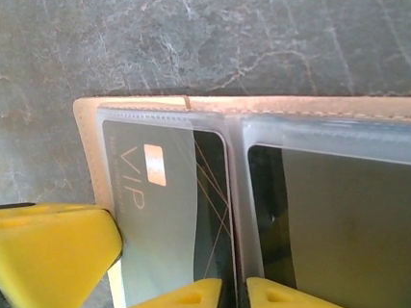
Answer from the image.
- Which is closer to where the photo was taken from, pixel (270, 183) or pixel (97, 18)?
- Between pixel (270, 183) and pixel (97, 18), the one that comes first in depth is pixel (270, 183).
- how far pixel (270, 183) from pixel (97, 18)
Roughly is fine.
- The real-world distance between pixel (270, 183) and pixel (97, 18) is approximately 76 mm.
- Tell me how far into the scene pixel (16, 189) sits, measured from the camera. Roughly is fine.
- From the lens, pixel (16, 189) is about 226 mm away.
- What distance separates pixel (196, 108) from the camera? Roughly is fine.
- The scene depth at pixel (196, 108) is 94 mm.
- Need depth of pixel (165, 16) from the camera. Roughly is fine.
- From the viewpoint of this photo, pixel (165, 16) is 94 mm away.
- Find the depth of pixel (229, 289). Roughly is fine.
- In camera coordinates, pixel (229, 289) has a depth of 93 mm.
